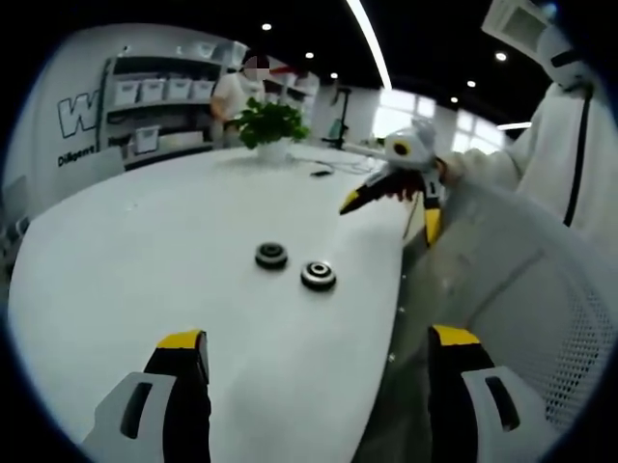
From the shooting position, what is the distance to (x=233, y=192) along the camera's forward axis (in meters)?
0.496

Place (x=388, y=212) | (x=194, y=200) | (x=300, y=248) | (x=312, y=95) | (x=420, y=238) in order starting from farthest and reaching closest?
(x=312, y=95), (x=388, y=212), (x=194, y=200), (x=420, y=238), (x=300, y=248)

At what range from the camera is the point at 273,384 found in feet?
0.445

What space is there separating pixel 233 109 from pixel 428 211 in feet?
5.333

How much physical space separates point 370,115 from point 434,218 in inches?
204.09

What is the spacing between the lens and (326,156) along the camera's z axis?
1.304 meters

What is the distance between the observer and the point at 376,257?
1.067ft

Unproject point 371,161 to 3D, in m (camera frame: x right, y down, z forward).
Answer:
(0.431, -0.583, 1.470)

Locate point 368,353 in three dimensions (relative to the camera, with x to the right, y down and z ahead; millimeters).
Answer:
(52, 114, 173)

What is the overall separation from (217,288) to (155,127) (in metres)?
2.391

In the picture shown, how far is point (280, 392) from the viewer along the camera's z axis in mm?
130

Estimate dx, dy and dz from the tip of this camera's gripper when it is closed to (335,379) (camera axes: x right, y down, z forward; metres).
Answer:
(0.014, 0.065, 0.031)

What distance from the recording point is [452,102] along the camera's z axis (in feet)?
11.120

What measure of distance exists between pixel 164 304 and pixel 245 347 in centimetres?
10.9

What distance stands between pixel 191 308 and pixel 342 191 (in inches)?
20.92

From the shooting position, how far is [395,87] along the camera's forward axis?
380.3cm

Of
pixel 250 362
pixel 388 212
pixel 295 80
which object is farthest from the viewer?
pixel 295 80

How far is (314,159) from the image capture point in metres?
1.112

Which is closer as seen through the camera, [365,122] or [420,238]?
[420,238]

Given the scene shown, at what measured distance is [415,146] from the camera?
0.256 m

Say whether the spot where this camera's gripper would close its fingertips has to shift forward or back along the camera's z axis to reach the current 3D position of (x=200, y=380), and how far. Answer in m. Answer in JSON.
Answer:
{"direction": "back", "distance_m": 0.057}

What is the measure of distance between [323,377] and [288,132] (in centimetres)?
86.5

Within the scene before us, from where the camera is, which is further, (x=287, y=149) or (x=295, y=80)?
(x=295, y=80)

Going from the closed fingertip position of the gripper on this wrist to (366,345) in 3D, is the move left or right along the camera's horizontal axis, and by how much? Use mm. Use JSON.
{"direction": "right", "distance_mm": 48}

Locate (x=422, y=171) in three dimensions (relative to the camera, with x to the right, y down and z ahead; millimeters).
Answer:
(172, -106, 286)

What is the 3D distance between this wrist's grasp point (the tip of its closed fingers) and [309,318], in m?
0.094

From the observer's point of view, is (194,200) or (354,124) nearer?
(194,200)
